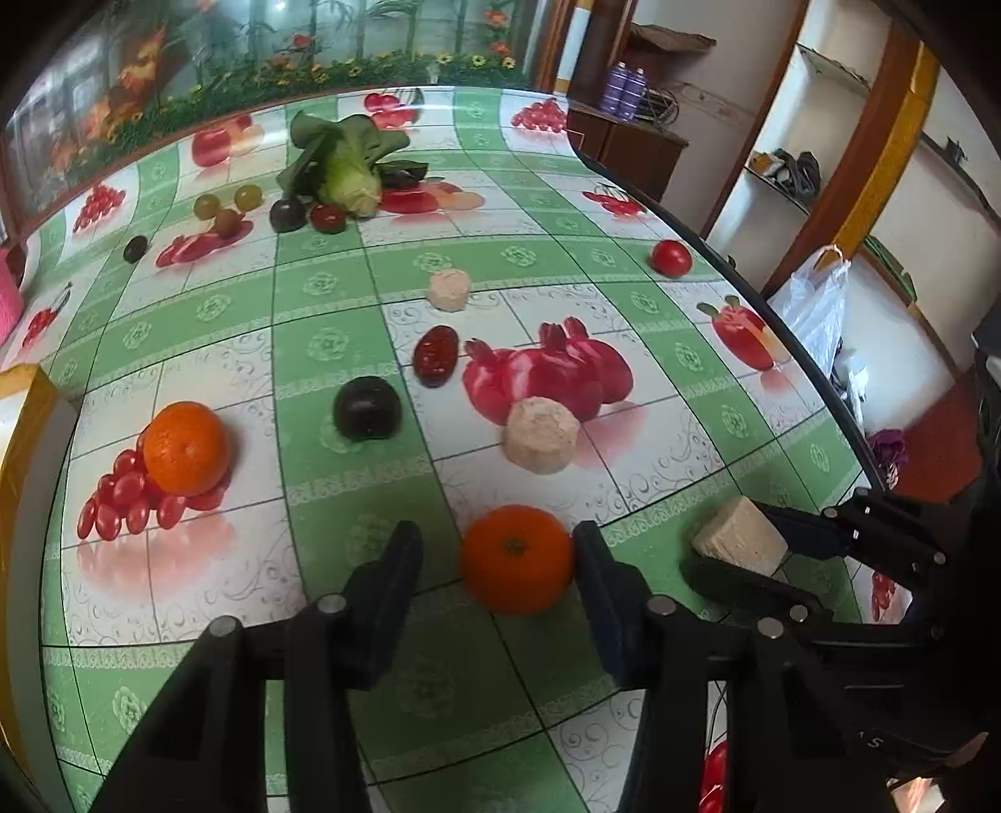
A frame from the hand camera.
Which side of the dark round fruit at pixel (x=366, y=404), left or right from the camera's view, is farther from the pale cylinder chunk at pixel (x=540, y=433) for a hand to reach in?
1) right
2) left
2

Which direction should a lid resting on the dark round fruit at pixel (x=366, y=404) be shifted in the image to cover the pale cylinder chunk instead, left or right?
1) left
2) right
2

